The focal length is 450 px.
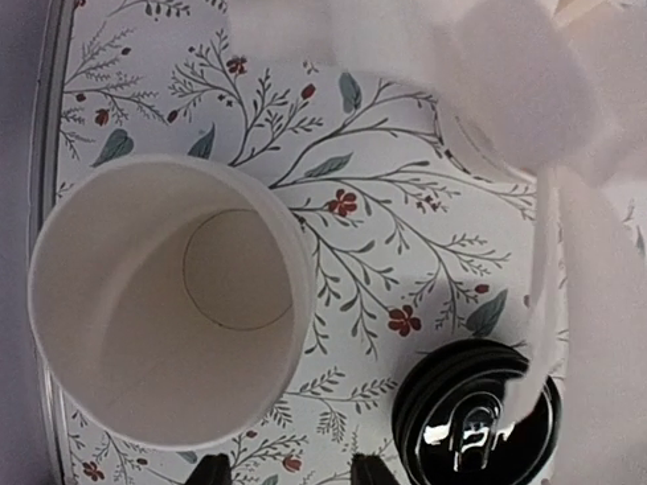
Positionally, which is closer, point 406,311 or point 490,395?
point 490,395

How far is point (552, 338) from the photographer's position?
0.805 feet

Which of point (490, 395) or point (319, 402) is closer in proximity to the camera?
point (490, 395)

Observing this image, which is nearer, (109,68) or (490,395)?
(490,395)

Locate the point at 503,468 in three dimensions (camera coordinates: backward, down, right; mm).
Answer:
(-217, 125, 102)

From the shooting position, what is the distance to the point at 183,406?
149 mm

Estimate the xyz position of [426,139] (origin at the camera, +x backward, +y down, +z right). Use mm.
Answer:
(-250, -59, 59)

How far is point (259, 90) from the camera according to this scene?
0.26m

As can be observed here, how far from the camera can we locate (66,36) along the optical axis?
0.27m

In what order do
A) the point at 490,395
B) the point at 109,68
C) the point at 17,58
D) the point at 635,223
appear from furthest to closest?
the point at 17,58, the point at 109,68, the point at 635,223, the point at 490,395

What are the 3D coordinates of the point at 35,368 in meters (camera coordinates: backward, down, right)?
(-0.309, 0.105, -0.237)

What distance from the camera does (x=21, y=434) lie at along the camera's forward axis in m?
0.30

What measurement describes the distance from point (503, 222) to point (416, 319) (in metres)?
0.08

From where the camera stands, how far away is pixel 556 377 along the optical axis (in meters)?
0.25

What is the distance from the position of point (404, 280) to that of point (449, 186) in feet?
0.20

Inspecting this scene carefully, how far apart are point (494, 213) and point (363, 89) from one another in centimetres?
10.4

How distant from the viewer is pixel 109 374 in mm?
145

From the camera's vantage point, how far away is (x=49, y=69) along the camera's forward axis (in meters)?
0.30

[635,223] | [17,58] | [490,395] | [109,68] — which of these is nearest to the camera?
[490,395]

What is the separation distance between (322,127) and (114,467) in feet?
0.90

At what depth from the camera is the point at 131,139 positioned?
0.861 feet

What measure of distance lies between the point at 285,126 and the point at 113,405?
0.589 ft

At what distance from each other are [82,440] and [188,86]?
0.855ft
